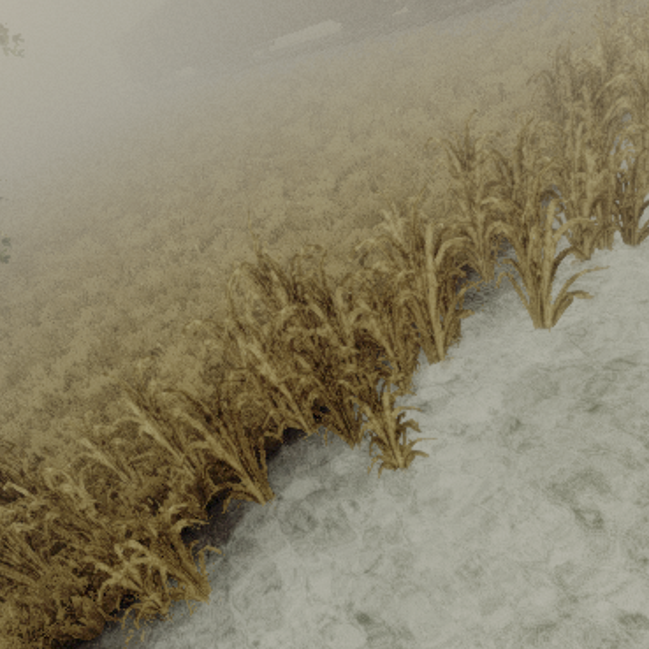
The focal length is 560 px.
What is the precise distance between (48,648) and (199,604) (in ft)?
4.47

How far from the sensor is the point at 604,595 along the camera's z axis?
387cm

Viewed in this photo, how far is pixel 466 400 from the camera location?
589 cm

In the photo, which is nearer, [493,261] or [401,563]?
[401,563]

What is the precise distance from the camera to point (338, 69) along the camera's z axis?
22.4m

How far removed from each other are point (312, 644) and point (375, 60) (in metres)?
20.9

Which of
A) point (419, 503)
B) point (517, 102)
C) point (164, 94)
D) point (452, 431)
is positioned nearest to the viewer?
point (419, 503)

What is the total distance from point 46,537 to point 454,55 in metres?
15.3

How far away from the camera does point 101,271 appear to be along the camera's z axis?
1346 centimetres

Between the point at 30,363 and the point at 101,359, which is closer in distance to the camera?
the point at 101,359

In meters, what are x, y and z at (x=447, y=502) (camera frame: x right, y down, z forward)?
(1.12, 1.62, 4.94)

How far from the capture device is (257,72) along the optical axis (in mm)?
32241

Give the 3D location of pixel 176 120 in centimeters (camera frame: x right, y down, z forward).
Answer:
(-747, -1012, 2990)

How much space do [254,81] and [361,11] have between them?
697 centimetres

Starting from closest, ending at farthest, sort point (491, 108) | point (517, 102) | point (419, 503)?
point (419, 503)
point (517, 102)
point (491, 108)

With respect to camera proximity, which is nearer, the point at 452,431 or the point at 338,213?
the point at 452,431

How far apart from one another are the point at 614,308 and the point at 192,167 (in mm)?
15314

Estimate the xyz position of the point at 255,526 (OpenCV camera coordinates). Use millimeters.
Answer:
(-685, 2036, 5430)

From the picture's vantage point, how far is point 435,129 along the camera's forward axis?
12.2 meters

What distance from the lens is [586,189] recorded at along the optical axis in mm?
6456

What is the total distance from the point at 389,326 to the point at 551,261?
1.76 metres

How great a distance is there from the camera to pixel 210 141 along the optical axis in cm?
2011
